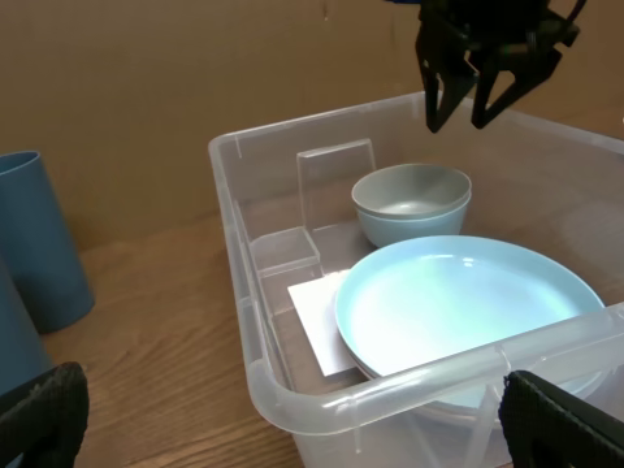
In which horizontal direction in the image should the gripper be moved to increase its clearance from the light blue bowl at (x=388, y=232)?
left
Determine whether the gripper fingers lie to the left or right of the container at (x=592, y=199) in image coordinates.
left
